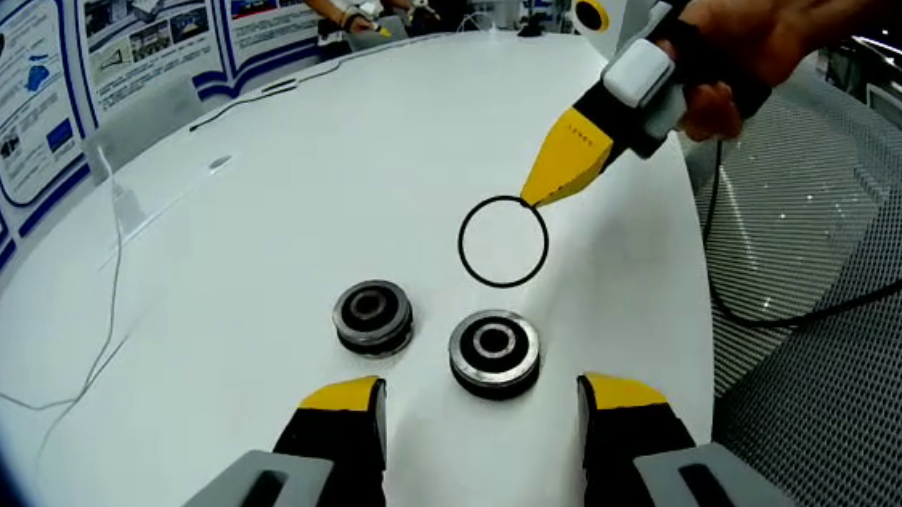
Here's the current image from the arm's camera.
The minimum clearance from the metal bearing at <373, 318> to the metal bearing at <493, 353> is 2.6 cm.
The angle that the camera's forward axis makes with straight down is 48°.
